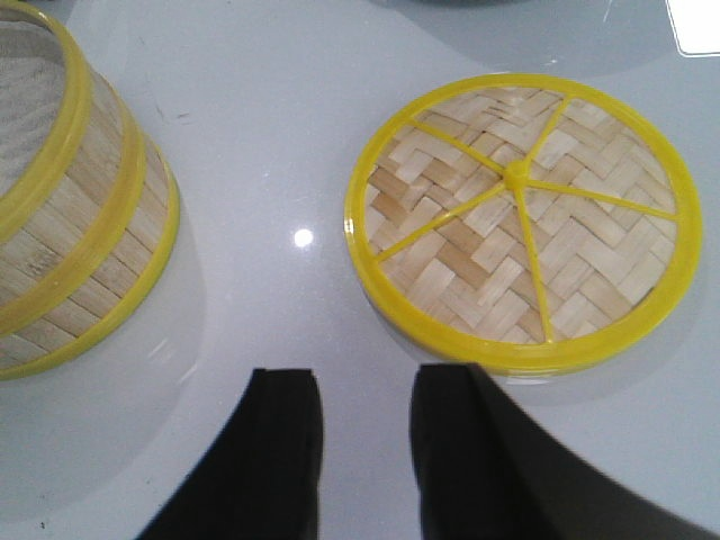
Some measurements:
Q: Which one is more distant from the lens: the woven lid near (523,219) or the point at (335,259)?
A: the point at (335,259)
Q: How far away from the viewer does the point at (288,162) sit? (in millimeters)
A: roughly 425 millimetres
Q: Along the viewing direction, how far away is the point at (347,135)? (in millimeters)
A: roughly 430 millimetres
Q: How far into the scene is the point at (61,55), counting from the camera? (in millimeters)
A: roughly 343 millimetres
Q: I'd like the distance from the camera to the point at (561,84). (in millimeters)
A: roughly 397 millimetres
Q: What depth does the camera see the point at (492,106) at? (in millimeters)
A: roughly 387 millimetres
